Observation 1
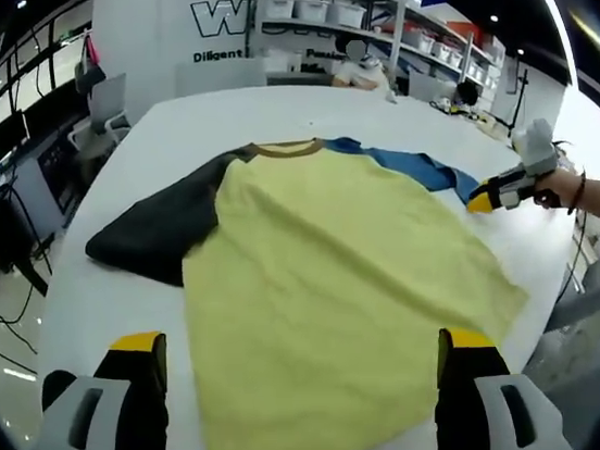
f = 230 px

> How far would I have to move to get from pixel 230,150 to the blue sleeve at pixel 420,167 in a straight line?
Approximately 0.346 metres.
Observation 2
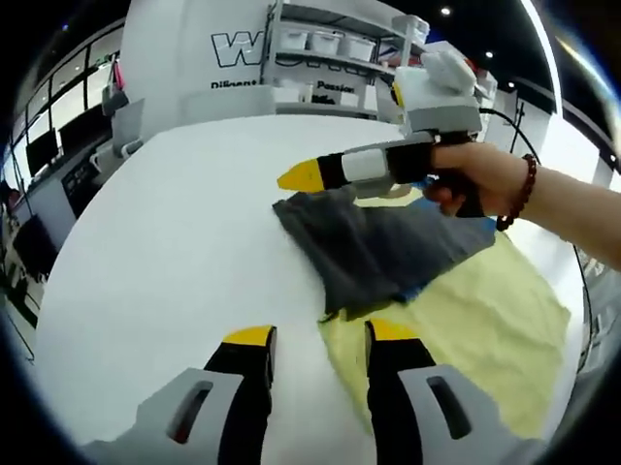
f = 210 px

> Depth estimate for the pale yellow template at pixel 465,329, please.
Approximately 0.129 metres.
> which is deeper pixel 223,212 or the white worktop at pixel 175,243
Pixel 223,212.
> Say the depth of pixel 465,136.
Approximately 0.115 metres.
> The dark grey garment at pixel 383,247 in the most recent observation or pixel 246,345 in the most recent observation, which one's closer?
Pixel 246,345 in the most recent observation.
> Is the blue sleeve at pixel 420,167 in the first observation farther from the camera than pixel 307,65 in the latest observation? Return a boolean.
False
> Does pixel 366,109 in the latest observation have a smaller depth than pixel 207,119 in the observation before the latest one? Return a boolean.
False
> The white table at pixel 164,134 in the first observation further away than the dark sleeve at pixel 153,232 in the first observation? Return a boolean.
True
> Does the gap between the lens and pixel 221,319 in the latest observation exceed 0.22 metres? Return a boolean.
False
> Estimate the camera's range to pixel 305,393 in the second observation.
Approximately 0.098 metres.
